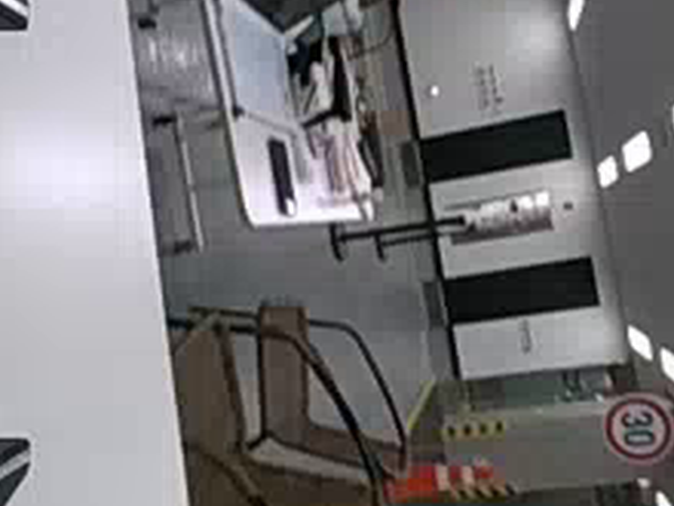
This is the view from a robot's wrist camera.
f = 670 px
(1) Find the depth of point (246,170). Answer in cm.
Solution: Roughly 120.2 centimetres.
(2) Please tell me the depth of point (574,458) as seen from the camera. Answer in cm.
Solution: Roughly 754.0 centimetres.
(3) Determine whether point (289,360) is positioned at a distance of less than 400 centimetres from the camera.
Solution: Yep.
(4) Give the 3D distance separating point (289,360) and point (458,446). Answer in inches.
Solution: Roughly 251.7 inches.
